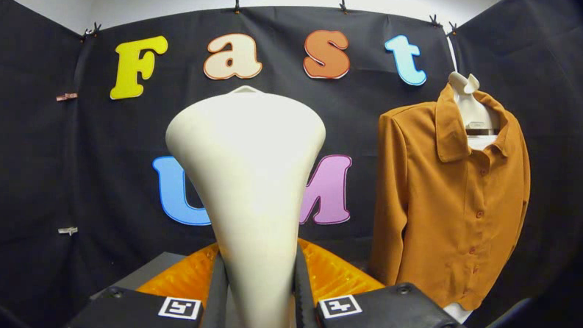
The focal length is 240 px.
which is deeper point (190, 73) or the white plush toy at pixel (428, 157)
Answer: There isn't a white plush toy in this view.
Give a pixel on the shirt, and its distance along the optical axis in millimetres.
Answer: (451, 201), 381 mm
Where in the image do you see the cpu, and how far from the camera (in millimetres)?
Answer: I can't see the cpu here.
